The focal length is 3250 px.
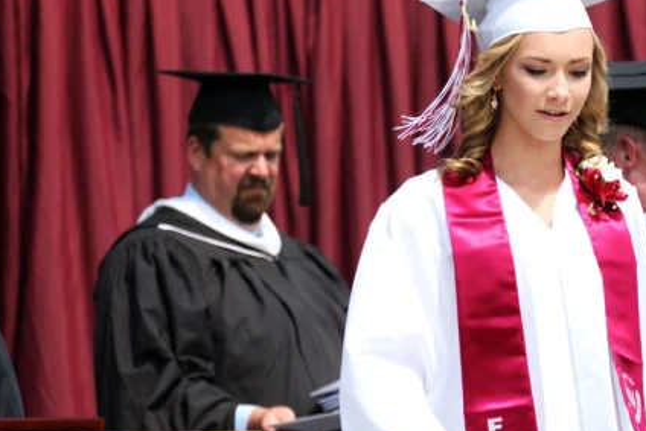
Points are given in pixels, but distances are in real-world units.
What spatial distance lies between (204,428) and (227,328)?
796 mm

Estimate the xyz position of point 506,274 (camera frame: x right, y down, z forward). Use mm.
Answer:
(394, 127, 6965)

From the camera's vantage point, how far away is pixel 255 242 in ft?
37.4

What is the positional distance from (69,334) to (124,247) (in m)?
1.46

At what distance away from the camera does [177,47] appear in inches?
505

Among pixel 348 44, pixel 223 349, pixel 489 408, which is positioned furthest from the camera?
pixel 348 44

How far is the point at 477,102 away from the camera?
7.24 meters

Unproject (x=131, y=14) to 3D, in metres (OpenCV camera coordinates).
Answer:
(-0.75, -0.79, 12.75)

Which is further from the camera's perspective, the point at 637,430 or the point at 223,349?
the point at 223,349

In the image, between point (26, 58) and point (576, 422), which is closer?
point (576, 422)

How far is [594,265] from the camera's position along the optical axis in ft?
23.3

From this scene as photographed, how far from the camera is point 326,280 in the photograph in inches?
463

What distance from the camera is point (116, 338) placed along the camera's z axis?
10.6 meters

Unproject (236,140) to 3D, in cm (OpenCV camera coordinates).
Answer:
(-30, -26, 1141)

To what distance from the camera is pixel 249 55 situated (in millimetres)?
12848

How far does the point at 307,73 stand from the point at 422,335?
6.17 metres

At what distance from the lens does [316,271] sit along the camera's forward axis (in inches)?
462

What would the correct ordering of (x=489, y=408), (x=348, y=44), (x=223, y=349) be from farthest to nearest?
(x=348, y=44) → (x=223, y=349) → (x=489, y=408)

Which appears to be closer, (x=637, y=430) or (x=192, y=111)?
(x=637, y=430)

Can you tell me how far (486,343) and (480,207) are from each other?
0.34 m

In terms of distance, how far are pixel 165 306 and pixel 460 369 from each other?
3.98m

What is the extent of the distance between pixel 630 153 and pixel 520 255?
255cm

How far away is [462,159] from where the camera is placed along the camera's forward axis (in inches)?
286
